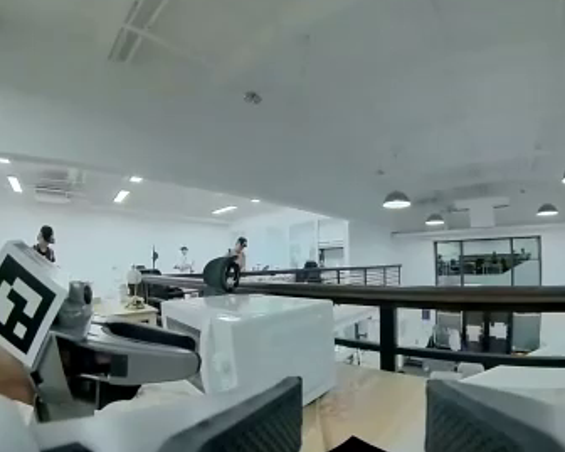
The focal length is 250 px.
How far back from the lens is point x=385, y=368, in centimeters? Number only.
76.2

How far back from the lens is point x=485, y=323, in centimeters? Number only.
463.9

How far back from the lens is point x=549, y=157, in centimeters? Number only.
278.8

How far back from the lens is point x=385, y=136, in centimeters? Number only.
374.9

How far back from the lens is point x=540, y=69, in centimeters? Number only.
169.8

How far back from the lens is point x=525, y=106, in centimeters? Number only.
223.3

